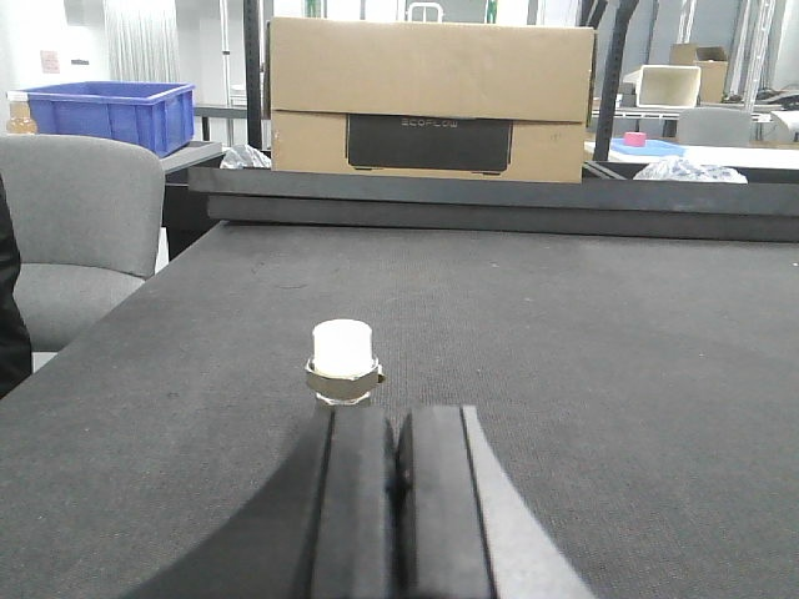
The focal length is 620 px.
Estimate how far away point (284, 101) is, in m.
0.926
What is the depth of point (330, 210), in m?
0.952
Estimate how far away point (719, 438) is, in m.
0.422
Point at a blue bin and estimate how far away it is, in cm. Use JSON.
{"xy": [109, 111], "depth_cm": 147.7}
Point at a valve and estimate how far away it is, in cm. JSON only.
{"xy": [341, 363], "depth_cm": 34.6}
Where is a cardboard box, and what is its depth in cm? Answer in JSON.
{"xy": [432, 96], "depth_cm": 92.3}
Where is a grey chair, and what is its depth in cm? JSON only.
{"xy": [69, 230], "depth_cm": 122.6}
